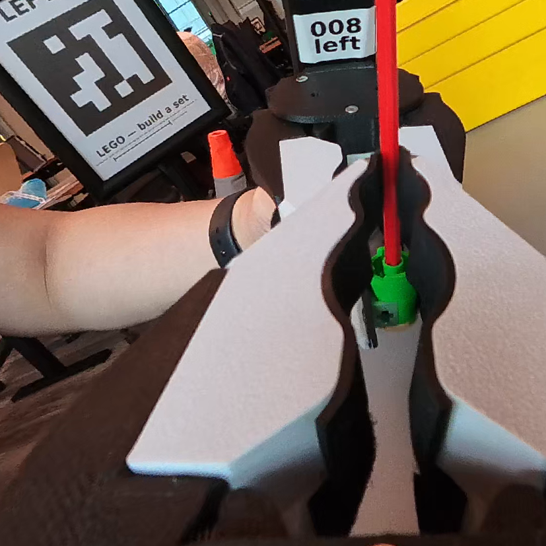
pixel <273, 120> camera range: 238 millimeters
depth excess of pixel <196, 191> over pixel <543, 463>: 876 millimeters
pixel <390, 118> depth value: 127 millimeters
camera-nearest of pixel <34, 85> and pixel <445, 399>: pixel <445, 399>
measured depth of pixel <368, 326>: 156 millimeters
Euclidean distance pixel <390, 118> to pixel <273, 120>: 118 millimeters
